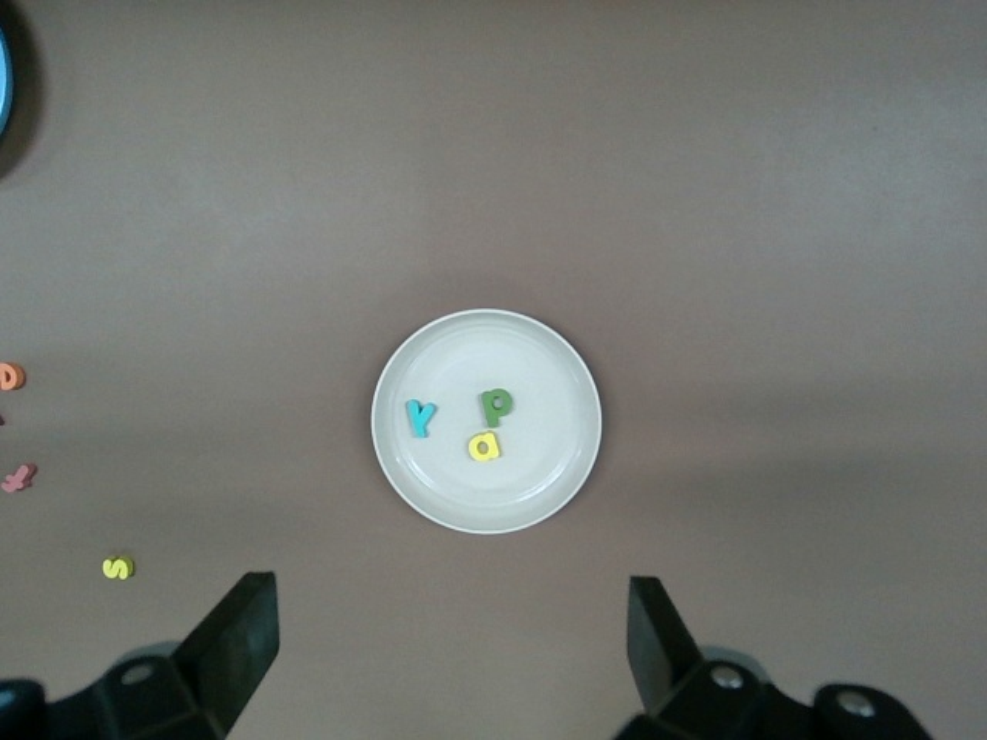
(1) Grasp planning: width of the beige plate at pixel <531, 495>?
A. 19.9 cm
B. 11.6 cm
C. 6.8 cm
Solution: A
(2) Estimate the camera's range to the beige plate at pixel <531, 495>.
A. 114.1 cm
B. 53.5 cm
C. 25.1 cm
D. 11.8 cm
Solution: B
